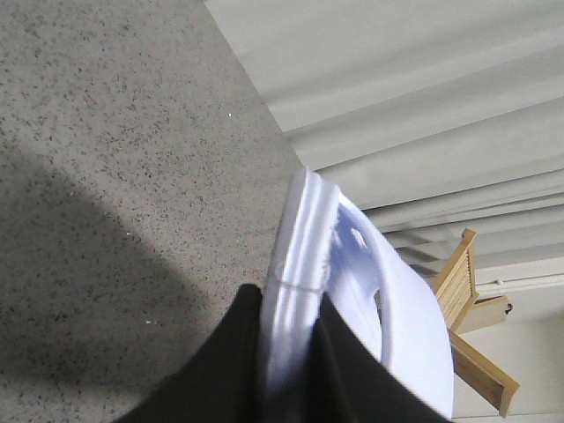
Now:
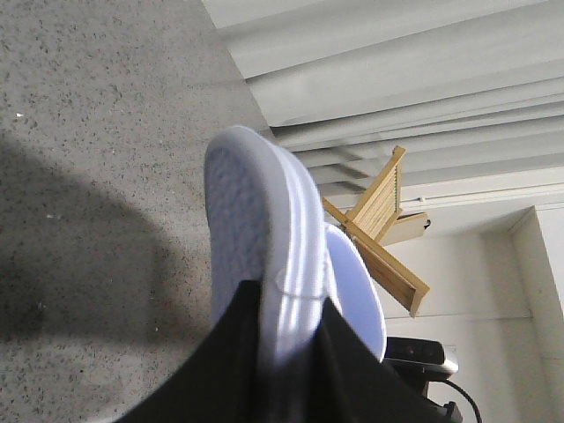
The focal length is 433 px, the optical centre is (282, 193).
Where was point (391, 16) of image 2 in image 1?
[447, 109]
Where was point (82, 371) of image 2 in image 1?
out of view
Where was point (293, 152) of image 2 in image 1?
hidden
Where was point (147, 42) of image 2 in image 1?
[226, 155]
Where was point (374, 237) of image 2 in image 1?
[450, 326]
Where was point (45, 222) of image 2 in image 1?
[144, 326]
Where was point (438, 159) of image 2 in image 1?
[512, 240]
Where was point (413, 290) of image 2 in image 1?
[501, 387]
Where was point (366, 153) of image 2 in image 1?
[433, 236]
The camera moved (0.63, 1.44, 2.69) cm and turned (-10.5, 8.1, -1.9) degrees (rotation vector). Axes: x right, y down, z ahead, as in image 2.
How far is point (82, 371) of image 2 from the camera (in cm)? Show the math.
Match in image 1: out of view, so can't triangulate
Depth ~ 28.3 cm
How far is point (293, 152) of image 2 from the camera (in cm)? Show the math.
Match in image 1: hidden, so can't triangulate
Depth ~ 107.9 cm
